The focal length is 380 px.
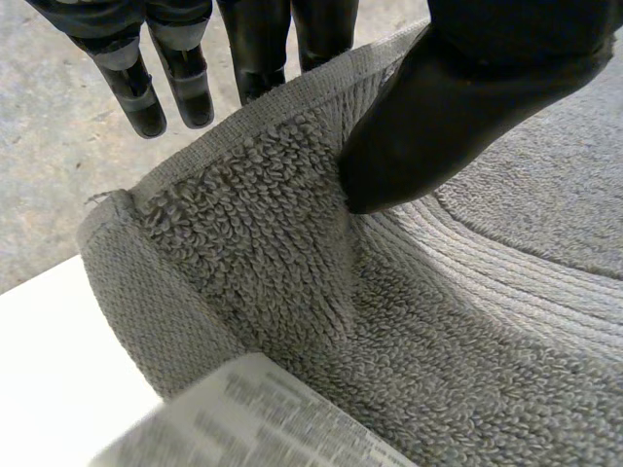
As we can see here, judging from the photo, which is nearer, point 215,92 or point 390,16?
point 215,92

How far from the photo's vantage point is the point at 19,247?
46.5cm

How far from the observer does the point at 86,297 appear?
380 mm

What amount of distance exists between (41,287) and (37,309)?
0.060 m

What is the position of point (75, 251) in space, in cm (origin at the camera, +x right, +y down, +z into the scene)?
(-31.2, 1.9, 50.0)

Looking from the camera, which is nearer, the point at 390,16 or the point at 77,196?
the point at 77,196

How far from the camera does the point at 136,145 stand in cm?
51.6

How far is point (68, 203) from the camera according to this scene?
0.485m

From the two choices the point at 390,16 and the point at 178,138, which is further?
the point at 390,16

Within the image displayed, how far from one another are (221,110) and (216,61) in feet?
0.224

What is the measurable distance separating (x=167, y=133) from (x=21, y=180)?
0.184 meters

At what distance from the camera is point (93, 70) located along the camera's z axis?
47.2 centimetres

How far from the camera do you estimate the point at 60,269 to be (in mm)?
469

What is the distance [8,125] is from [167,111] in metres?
0.182

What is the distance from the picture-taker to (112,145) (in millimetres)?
500

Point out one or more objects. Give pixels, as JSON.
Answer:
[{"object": "towel", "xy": [264, 244]}, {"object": "white label", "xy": [254, 419]}]

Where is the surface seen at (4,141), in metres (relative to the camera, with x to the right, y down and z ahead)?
(-0.355, -0.110, 0.437)

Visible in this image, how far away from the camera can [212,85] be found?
1.832 ft
